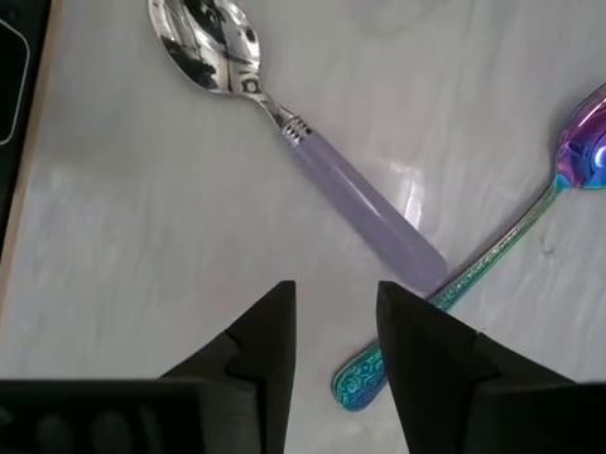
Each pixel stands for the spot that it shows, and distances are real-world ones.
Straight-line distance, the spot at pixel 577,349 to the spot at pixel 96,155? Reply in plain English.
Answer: Somewhere around 22.6 cm.
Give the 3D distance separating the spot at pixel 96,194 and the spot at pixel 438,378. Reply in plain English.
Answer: Close to 15.2 cm.
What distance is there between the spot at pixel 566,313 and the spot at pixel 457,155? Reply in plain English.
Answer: They're about 8.7 cm apart.
